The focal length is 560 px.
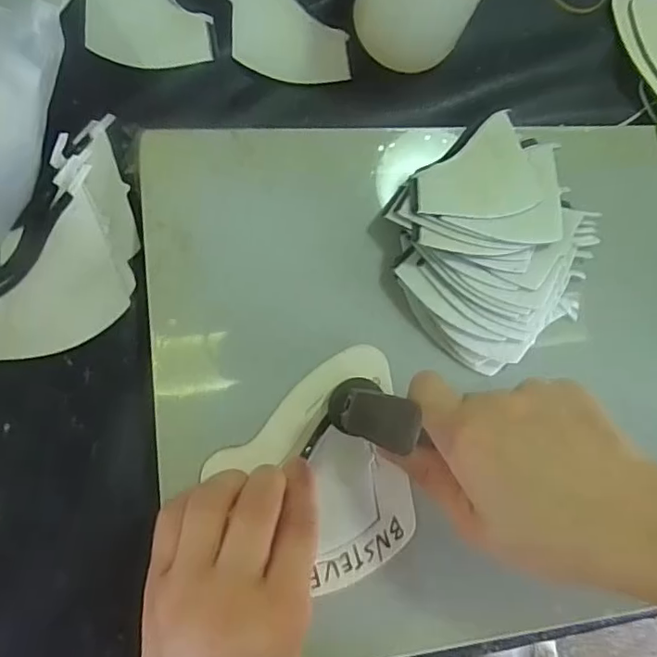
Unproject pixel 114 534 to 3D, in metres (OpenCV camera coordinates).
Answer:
(-0.112, 0.108, 0.297)

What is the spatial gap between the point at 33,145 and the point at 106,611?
0.237 m

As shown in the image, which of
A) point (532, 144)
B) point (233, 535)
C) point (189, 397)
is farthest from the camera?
point (532, 144)

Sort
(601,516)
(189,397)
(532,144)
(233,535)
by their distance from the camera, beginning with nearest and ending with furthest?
(601,516)
(233,535)
(189,397)
(532,144)

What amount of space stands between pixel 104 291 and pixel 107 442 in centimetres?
8.1

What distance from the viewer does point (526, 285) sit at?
0.963ft

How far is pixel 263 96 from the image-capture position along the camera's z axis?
1.054 feet

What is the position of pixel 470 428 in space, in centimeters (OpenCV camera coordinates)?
(5.9, 4.1, 23.0)

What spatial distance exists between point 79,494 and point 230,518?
4.11 inches

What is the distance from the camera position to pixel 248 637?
0.224 m

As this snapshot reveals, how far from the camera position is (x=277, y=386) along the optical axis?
0.294 meters

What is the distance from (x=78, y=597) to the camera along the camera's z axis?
29.1 cm

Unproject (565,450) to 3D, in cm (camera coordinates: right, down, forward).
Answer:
(9.6, 4.9, 22.4)

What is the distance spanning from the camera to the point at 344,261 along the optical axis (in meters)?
0.302

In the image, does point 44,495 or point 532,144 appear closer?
point 44,495

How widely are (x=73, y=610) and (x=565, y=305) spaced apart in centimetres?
31.2

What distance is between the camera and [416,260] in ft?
0.979

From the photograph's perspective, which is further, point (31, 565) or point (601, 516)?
point (31, 565)

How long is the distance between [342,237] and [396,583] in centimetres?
19.0

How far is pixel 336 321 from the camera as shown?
11.80 inches

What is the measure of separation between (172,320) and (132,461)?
0.080 metres

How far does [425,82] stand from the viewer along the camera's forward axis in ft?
1.117
